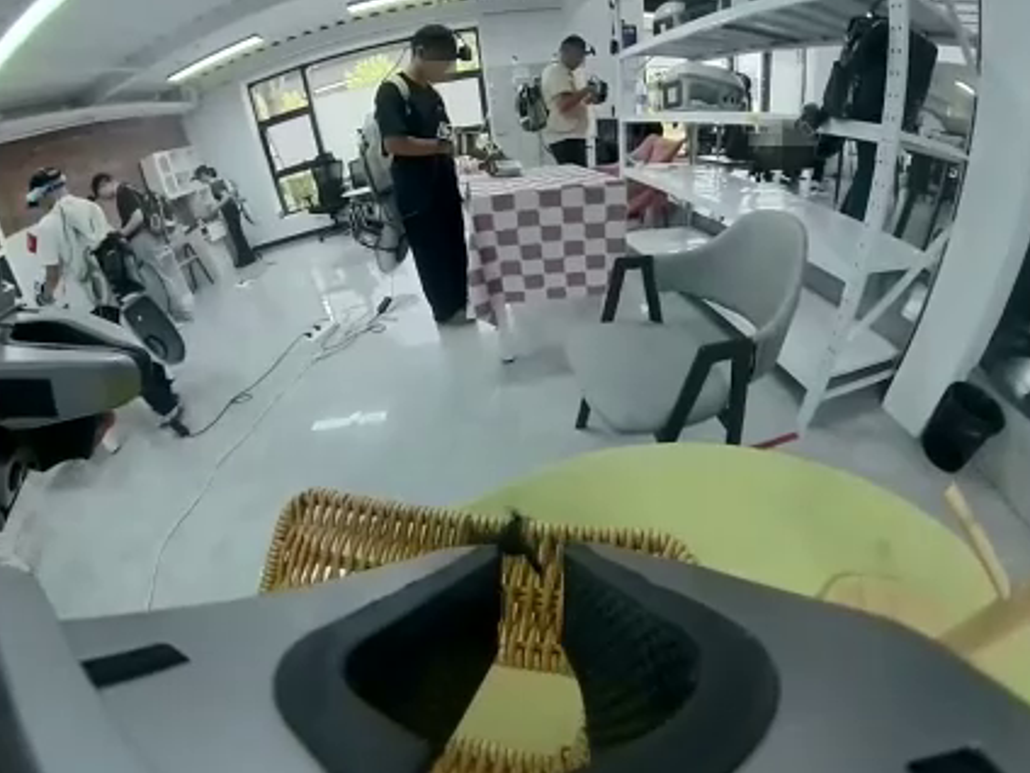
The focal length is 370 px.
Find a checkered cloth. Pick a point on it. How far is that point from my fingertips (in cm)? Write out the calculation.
Where the fingertips would meet: pixel (515, 535), depth ≈ 10.7 cm
Checkered cloth: pixel (545, 234), depth ≈ 142.1 cm
Ahead = object depth − fingertip depth = 142.1 − 10.7 = 131.4 cm
Right of the fingertips ≈ 3.4 cm
Down from the fingertips ≈ -56.5 cm
Distance = √(ahead² + right² + down²) = √(131.4² + 3.4² + (-56.5)²) = 143.1 cm
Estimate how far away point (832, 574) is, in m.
0.219
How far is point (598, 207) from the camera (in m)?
1.387
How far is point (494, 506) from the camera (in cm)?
31.0
